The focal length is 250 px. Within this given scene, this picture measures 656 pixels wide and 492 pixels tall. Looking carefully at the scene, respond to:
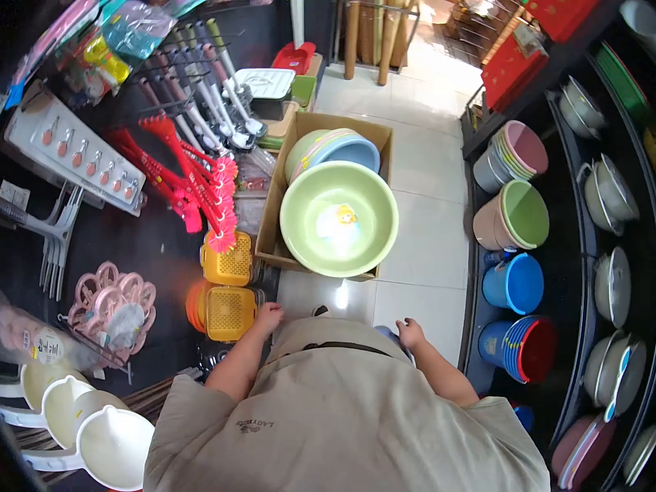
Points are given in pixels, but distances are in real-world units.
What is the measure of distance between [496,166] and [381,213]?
3.421ft

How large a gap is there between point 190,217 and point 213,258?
258 mm

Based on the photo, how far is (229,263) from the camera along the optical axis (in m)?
1.117

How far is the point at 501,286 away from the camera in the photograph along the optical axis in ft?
3.944

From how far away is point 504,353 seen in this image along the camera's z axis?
101.0 centimetres

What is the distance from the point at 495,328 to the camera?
1.201 metres

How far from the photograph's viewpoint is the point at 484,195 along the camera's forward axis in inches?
57.72

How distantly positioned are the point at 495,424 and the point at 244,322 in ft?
3.318

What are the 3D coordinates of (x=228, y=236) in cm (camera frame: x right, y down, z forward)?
(-32.1, -3.2, 77.3)

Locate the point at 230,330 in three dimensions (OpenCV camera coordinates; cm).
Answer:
(-45.0, 37.9, 104.8)

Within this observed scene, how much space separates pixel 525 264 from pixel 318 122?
1298mm

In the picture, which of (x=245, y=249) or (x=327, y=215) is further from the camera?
(x=245, y=249)

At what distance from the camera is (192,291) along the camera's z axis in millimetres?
1076

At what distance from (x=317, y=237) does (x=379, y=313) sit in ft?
2.913

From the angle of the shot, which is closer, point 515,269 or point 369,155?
point 369,155

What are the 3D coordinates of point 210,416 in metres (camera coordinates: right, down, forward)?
(-0.155, 0.213, 0.242)

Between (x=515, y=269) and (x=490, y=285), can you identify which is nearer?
(x=515, y=269)

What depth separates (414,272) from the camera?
155.4 cm

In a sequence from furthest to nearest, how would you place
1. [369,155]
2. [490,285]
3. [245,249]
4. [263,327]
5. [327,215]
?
[490,285]
[245,249]
[369,155]
[327,215]
[263,327]

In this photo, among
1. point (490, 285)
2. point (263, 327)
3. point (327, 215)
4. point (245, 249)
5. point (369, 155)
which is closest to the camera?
point (263, 327)

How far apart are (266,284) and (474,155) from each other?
167.8 cm

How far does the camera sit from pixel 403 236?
61.52 inches

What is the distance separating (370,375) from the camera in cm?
30.9
